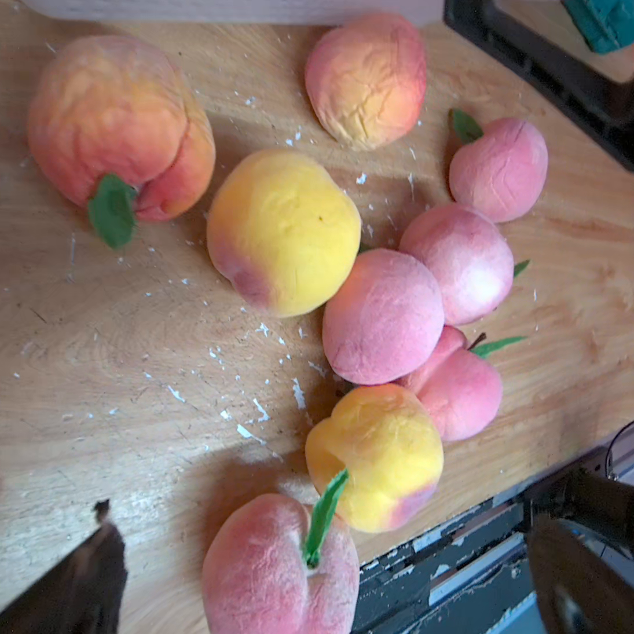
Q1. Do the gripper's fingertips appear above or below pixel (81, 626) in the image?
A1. above

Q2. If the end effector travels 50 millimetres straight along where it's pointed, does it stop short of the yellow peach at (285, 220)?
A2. yes

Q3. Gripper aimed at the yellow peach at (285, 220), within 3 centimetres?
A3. no

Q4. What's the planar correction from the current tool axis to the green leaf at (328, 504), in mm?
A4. 8 millimetres right, then 81 millimetres down

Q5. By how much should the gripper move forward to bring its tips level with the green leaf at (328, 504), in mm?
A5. 78 millimetres

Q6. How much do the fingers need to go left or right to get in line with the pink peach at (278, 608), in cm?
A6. 1.5 centimetres left

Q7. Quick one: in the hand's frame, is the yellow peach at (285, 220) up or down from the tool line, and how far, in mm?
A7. 48 millimetres up

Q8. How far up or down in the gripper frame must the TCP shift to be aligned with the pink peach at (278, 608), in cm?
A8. 9.5 centimetres down

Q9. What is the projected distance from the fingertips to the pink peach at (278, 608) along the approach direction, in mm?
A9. 38 millimetres

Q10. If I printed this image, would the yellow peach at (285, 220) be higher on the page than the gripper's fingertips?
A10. yes

